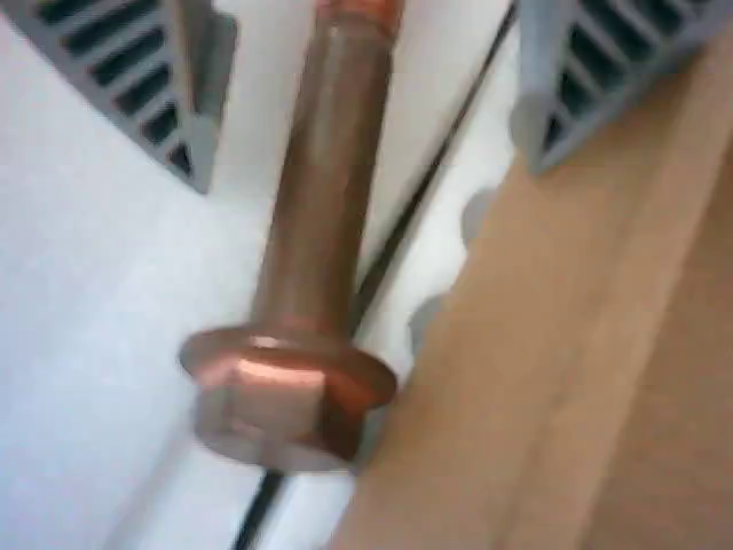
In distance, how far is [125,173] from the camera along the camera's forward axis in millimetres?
119

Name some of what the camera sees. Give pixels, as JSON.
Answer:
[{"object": "bolt", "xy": [304, 287]}]

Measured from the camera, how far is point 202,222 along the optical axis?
0.120m

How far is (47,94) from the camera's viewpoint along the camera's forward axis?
0.117 m

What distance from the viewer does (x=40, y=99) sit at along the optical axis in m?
0.117
